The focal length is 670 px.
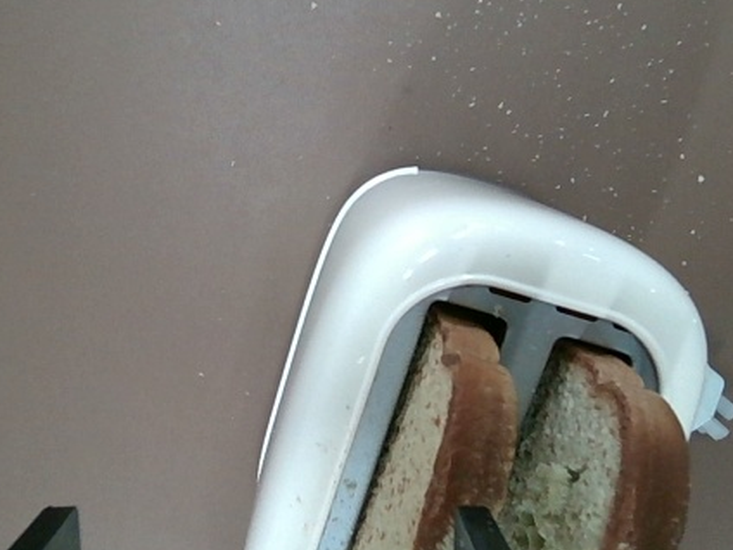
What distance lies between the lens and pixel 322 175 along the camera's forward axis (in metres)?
0.359

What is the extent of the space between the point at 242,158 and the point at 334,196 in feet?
0.175

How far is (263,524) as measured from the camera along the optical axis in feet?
0.761

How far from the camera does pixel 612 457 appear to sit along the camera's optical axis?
0.175 meters

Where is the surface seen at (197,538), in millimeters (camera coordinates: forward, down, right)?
(400, 161, -103)

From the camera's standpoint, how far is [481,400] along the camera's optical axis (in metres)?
0.168

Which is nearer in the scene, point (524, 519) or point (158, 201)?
point (524, 519)

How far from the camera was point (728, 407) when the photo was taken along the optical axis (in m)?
0.382

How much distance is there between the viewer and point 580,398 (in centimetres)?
19.9

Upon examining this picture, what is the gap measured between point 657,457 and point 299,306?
0.231 metres

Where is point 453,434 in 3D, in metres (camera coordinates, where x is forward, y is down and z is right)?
(0.163, 0.038, 0.021)

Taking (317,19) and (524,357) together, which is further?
(317,19)

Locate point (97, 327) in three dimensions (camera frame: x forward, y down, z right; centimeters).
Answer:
(37.1, 3.0, -15.4)

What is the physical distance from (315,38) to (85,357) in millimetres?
219

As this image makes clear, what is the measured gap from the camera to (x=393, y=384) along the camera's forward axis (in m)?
0.216

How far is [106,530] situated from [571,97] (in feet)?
1.199

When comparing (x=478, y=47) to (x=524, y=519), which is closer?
(x=524, y=519)

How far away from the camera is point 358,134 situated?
0.356m

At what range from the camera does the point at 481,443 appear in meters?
0.162

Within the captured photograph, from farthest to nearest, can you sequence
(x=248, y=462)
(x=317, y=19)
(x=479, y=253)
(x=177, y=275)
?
(x=248, y=462)
(x=177, y=275)
(x=317, y=19)
(x=479, y=253)

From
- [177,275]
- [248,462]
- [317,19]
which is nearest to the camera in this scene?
[317,19]

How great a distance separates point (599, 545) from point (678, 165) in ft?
0.843

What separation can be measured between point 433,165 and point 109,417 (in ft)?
0.771
